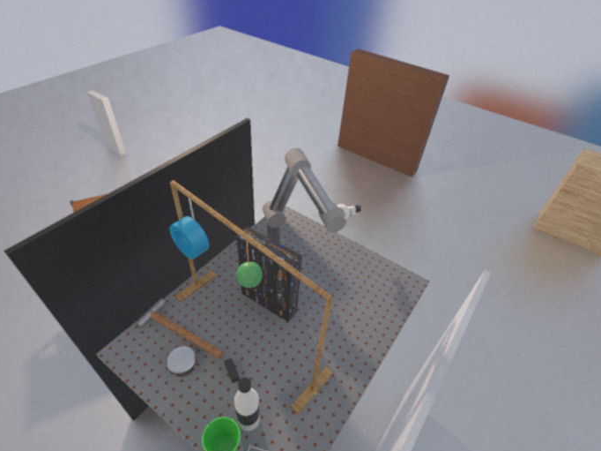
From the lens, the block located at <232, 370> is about 1.069 metres away.
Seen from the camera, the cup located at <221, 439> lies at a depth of 0.956 metres.
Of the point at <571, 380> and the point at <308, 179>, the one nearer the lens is the point at <308, 179>.
